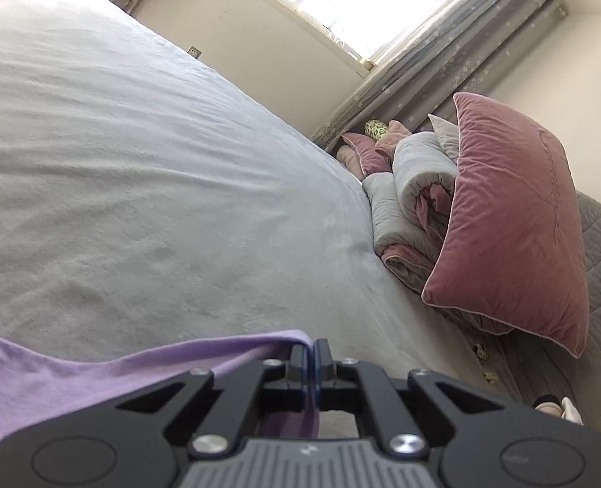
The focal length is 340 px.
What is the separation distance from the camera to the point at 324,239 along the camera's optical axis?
22.60 inches

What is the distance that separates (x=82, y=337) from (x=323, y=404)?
15.9 centimetres

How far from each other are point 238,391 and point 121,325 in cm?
16.0

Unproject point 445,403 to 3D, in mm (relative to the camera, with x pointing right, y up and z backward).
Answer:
(37, -40, -74)

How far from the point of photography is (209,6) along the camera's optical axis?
5.558ft

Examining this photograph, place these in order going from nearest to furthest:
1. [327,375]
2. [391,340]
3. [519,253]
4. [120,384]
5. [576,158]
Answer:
[327,375], [120,384], [391,340], [519,253], [576,158]

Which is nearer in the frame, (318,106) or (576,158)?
(576,158)

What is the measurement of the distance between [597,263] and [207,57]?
2.251 m

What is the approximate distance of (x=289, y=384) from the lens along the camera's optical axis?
101mm

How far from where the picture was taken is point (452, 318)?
0.750 metres

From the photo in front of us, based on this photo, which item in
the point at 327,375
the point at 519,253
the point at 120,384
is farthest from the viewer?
the point at 519,253

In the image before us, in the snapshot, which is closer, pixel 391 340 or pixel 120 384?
pixel 120 384

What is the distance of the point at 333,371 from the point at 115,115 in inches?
17.44

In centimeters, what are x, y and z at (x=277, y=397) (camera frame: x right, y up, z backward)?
(-0.7, -4.6, -9.5)

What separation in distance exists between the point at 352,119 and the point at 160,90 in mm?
1562

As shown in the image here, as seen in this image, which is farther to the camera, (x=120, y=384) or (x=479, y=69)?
(x=479, y=69)

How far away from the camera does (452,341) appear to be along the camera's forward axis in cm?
65.6

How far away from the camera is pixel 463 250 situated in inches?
22.65

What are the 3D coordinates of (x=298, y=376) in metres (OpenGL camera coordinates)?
(-0.001, -0.044, -0.106)

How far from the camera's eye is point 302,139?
112.3 centimetres

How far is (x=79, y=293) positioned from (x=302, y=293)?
0.844ft

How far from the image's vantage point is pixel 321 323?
37.6 cm

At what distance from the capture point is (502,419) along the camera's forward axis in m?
0.060
